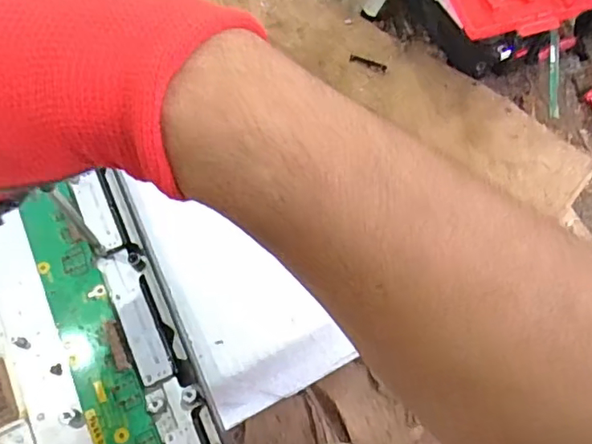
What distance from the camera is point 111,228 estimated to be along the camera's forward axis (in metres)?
0.449

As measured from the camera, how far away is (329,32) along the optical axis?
0.990 meters

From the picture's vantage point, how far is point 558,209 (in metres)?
0.778

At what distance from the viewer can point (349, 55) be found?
3.129 ft

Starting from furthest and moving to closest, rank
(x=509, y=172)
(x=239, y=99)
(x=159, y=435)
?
(x=509, y=172)
(x=159, y=435)
(x=239, y=99)

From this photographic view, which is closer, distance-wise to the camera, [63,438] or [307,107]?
[307,107]

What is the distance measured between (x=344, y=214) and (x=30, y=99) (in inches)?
3.75

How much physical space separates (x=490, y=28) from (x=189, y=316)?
0.603 m

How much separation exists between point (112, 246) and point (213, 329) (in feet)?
0.348

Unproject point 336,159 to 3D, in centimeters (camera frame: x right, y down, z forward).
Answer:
(1.2, -1.8, 15.7)

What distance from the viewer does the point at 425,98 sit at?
2.872 ft

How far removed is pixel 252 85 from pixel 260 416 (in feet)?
1.997

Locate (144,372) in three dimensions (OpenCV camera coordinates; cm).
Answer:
(-11.0, 11.1, 39.8)

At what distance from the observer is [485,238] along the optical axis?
16.4 centimetres

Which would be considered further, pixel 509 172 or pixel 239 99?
pixel 509 172

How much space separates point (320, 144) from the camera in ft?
0.512

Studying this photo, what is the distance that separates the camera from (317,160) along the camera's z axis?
15.5cm

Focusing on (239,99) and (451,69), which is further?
(451,69)

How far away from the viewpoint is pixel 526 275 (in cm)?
16.1

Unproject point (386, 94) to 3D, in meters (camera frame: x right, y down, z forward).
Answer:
(0.155, -0.216, 0.893)

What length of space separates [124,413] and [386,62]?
0.742m

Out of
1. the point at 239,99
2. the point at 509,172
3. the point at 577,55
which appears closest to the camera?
the point at 239,99

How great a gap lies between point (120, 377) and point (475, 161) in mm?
620
